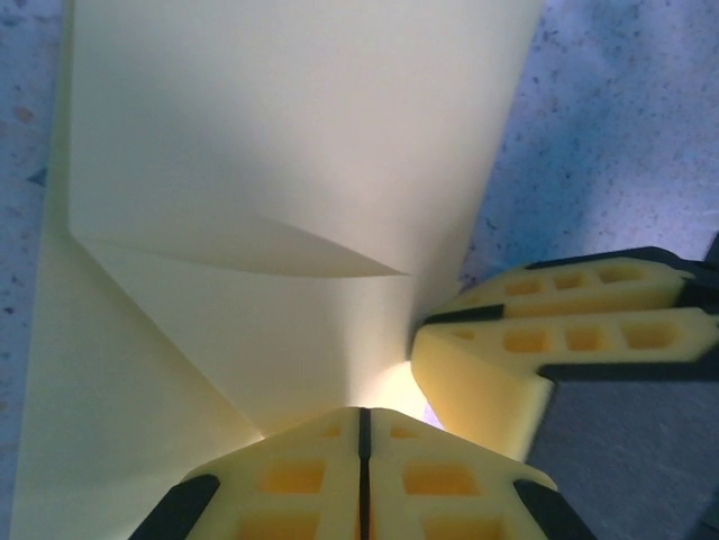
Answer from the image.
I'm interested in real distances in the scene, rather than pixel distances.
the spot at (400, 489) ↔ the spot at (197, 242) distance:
5.0 cm
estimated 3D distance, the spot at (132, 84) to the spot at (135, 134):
0.7 cm
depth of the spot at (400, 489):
6.1 cm
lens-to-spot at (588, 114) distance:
14.9 cm
